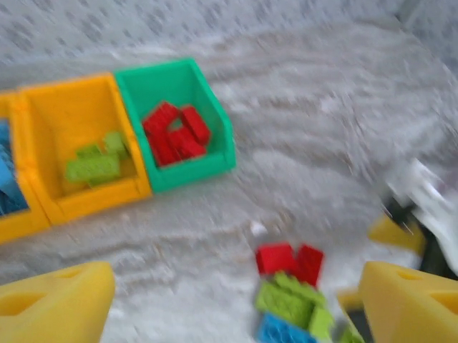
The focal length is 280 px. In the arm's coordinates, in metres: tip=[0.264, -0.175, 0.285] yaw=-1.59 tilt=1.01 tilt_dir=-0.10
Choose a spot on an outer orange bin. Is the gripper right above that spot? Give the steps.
Outer orange bin: at (18, 224)
Spot straight below the gripper: (206, 326)
Error right in the image ≈ -0.219 m
Error up in the image ≈ 0.096 m
Image right, in the arm's axes = (cos(yaw), sin(yaw)) = (cos(-1.59), sin(-1.59)) = (-0.019, -1.000)
Image up, in the arm's axes = (-sin(yaw), cos(yaw)) = (1.000, -0.019)
Move = error right · image right + error up · image up = -0.219 · (-0.019, -1.000) + 0.096 · (1.000, -0.019) = (0.100, 0.217) m
Target = tip + move = (0.264, -0.175) + (0.100, 0.217) = (0.364, 0.042) m
Length of the move = √(0.100² + 0.217²) = 0.239 m
Lined up (within 0.02 m)? 0.239 ≥ 0.02, so no
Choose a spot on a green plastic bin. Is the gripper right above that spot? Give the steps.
Green plastic bin: at (193, 168)
Spot straight below the gripper: (206, 326)
Error right in the image ≈ -0.028 m
Error up in the image ≈ 0.185 m
Image right, in the arm's axes = (cos(yaw), sin(yaw)) = (cos(-1.59), sin(-1.59)) = (-0.019, -1.000)
Image up, in the arm's axes = (-sin(yaw), cos(yaw)) = (1.000, -0.019)
Move = error right · image right + error up · image up = -0.028 · (-0.019, -1.000) + 0.185 · (1.000, -0.019) = (0.186, 0.024) m
Target = tip + move = (0.264, -0.175) + (0.186, 0.024) = (0.450, -0.151) m
Length of the move = √(0.186² + 0.024²) = 0.188 m
Lined up (within 0.02 m)? 0.188 ≥ 0.02, so no
